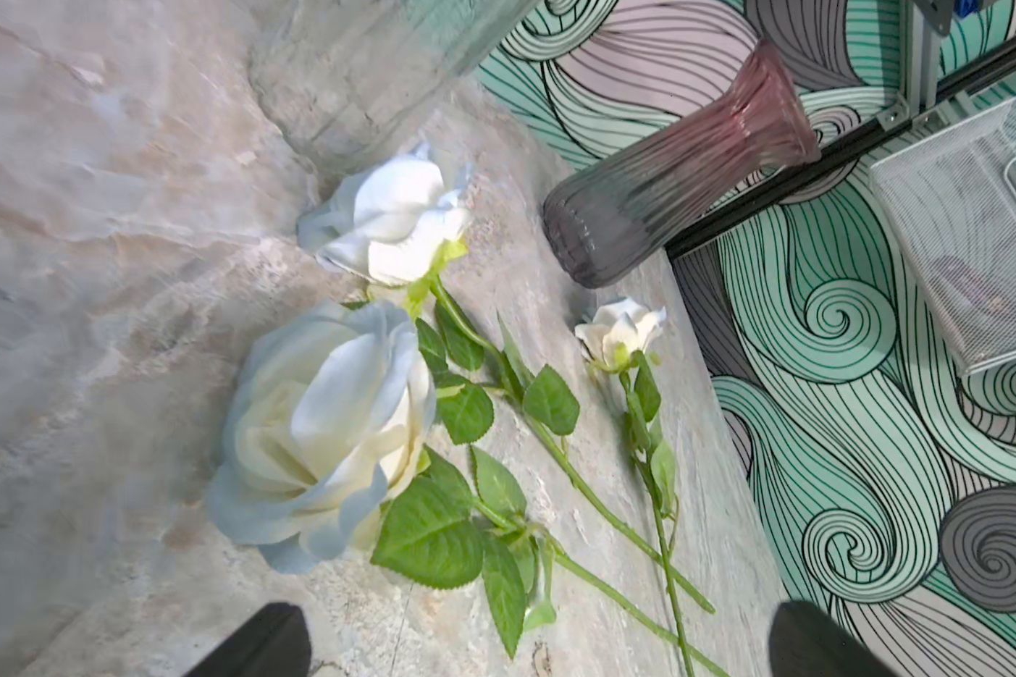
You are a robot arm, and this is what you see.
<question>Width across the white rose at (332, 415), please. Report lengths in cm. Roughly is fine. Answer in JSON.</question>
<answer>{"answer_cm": 6}</answer>
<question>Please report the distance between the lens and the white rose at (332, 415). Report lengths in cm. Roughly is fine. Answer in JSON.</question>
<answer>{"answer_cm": 15}</answer>
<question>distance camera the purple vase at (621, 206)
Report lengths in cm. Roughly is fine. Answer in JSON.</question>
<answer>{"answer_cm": 42}</answer>
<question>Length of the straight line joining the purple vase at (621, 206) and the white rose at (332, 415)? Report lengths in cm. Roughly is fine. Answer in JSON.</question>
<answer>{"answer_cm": 33}</answer>
